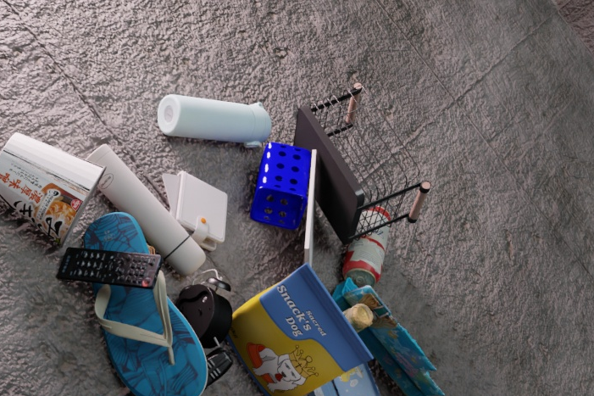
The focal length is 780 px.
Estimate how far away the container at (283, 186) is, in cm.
130.5
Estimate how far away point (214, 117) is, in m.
1.274
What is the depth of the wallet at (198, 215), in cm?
120.9
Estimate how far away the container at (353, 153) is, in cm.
133.1
